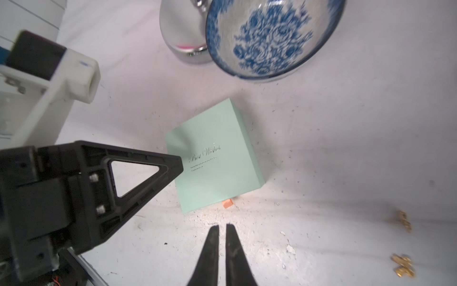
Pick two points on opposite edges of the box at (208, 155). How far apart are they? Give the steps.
Real size: about 9.0 cm
Edge pixels: (195, 116), (224, 200)
Apparent size = sqrt((224 - 195)^2 + (200 - 116)^2) = 89 px
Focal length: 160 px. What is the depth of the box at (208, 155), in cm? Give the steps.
Distance = focal length * real size / apparent size = 160 * 9.0 / 89 = 16.2 cm
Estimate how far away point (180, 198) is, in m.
0.179
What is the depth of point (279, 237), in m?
0.177
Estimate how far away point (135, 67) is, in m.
0.304
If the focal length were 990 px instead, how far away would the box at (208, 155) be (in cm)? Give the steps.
Distance = focal length * real size / apparent size = 990 * 9.0 / 89 = 100.1 cm
